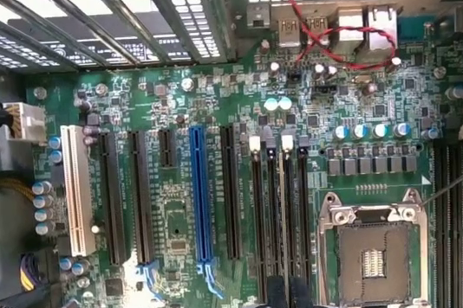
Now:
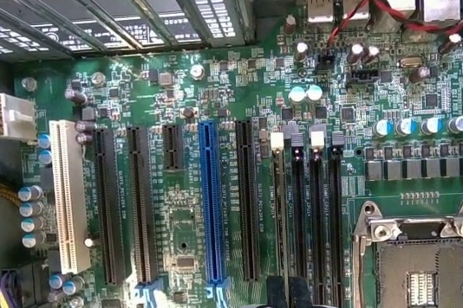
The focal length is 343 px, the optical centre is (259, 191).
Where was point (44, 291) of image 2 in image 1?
[55, 273]
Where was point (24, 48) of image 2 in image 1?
[37, 63]
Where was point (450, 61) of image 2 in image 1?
[394, 79]
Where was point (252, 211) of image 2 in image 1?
[235, 201]
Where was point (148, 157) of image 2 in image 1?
[146, 156]
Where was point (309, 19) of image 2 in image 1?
[281, 44]
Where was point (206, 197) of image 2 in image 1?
[196, 190]
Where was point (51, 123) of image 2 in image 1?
[62, 127]
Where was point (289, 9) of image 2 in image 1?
[264, 34]
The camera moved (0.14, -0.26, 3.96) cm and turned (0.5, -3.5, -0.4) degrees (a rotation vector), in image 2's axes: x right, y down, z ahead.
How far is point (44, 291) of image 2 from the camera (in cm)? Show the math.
Same point in image 1: (55, 273)
Lens distortion: small
With the camera's turn undone = (55, 273) rotated by (-0.5, 3.5, 0.4) degrees = (81, 272)
Disparity in x = 81 - 44 = 37 px
Pixels from centre = 81 - 259 = -178 px
Depth = (focal length · move right - pixels from centre · move ahead) / disparity = (343 · 0.14 - (-178) · 3.96) / 37 = (48.02 - (-704.88)) / 37 = 752.9 / 37 = 20.3 cm
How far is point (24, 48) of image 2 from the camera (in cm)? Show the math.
Same point in image 1: (37, 63)
Lens distortion: small
With the camera's turn undone = (37, 63) rotated by (-0.5, 3.5, 0.4) degrees = (67, 70)
Disparity in x = 67 - 24 = 43 px
Pixels from centre = 67 - 259 = -192 px
Depth = (focal length · move right - pixels from centre · move ahead) / disparity = (343 · 0.14 - (-192) · 3.96) / 43 = (48.02 - (-760.32)) / 43 = 808.34 / 43 = 18.8 cm
